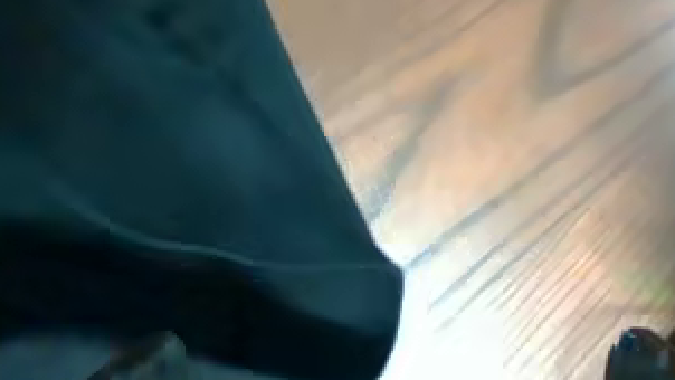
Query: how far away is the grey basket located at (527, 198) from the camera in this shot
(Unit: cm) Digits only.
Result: No grey basket visible.
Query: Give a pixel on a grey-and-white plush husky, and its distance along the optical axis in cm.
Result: No grey-and-white plush husky in this image.
